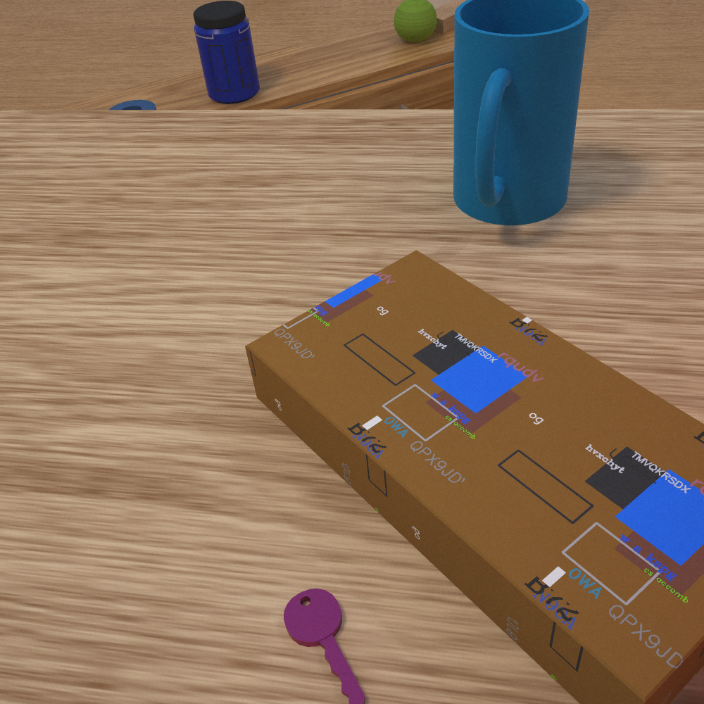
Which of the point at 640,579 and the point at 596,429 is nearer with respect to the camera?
the point at 640,579

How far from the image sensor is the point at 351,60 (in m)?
1.236

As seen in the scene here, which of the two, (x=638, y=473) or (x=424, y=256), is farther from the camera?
(x=424, y=256)

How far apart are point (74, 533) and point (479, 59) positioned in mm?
312

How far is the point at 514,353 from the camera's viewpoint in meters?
0.345

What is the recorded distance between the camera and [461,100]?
0.450m

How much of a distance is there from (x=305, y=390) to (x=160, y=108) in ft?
3.088

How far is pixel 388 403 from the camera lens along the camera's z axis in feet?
1.080

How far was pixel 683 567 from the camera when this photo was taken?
0.862 feet

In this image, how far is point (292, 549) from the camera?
32.2 cm

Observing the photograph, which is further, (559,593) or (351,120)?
(351,120)

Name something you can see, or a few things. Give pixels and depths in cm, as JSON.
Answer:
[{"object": "mug", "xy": [526, 108], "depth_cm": 43.0}]

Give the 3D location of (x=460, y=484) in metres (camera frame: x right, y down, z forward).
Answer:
(0.041, 0.050, 0.295)

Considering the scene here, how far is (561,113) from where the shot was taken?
43.9 centimetres

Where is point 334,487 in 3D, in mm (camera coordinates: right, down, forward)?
(-8, 59, 344)

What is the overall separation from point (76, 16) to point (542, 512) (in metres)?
3.408

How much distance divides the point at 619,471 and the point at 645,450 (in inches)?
0.60

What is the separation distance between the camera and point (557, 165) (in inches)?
18.16
